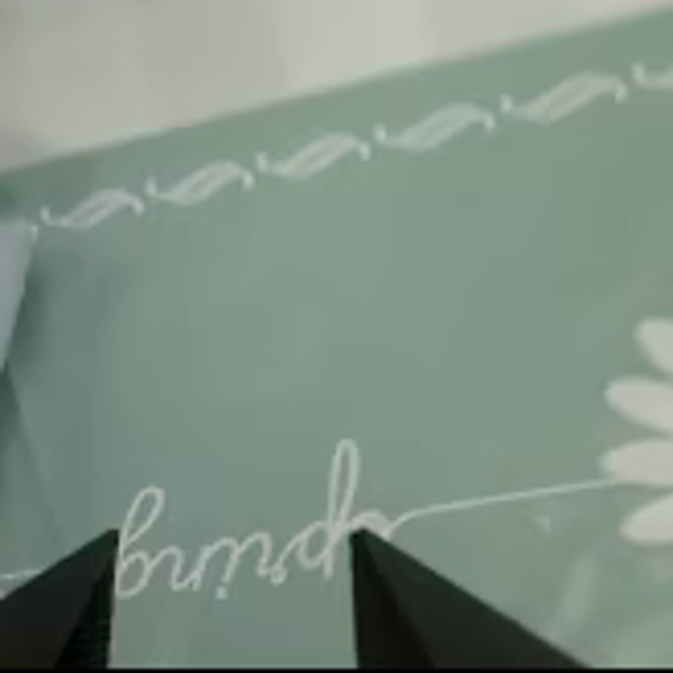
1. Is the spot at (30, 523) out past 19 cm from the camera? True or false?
True
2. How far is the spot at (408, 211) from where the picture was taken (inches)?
Its depth is about 11.6 in.
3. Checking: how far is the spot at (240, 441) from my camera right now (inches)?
Roughly 12.2 in.
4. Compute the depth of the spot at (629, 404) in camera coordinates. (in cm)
The camera is 29.7 cm from the spot at (629, 404).
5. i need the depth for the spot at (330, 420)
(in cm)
30.6 cm, roughly.
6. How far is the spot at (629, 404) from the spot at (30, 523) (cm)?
~20.3 cm
